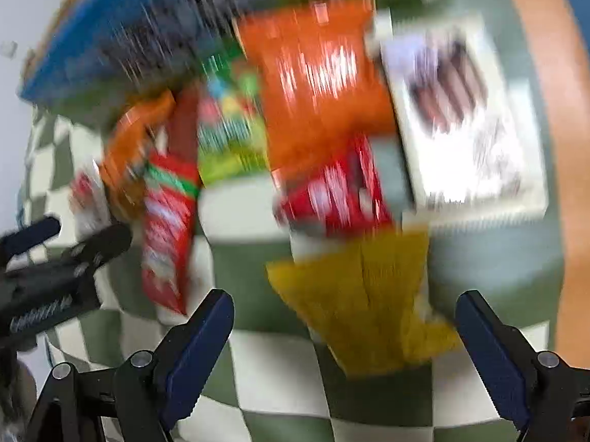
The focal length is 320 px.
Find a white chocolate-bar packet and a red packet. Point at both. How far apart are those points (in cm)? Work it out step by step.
White chocolate-bar packet: pixel (464, 117), depth ≈ 16.1 cm
Red packet: pixel (336, 193), depth ≈ 18.0 cm
Gap across the image ≈ 8.3 cm
Depth gap = 18.0 − 16.1 = 1.9 cm
Straight-line distance = √(gap across the image² + depth gap²) = √(8.3² + 1.9²) = 8.5 cm
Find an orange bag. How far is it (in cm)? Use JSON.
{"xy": [321, 81], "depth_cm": 18.0}
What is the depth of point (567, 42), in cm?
13.9
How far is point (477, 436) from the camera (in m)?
0.166
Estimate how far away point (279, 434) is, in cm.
20.5
